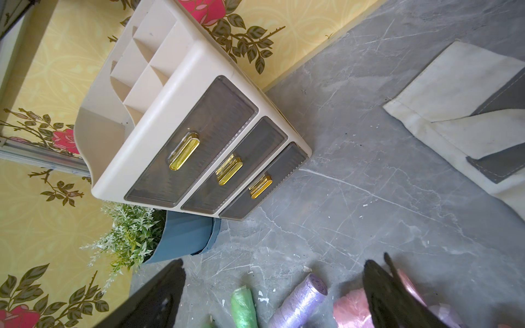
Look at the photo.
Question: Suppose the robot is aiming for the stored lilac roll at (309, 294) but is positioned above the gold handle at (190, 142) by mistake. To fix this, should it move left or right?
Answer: Right.

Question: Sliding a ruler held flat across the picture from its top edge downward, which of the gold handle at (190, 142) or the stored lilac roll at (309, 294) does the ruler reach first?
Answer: The gold handle.

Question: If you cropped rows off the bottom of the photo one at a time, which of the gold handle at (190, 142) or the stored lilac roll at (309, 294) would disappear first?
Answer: The stored lilac roll.

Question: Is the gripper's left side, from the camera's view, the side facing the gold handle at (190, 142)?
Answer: Yes.

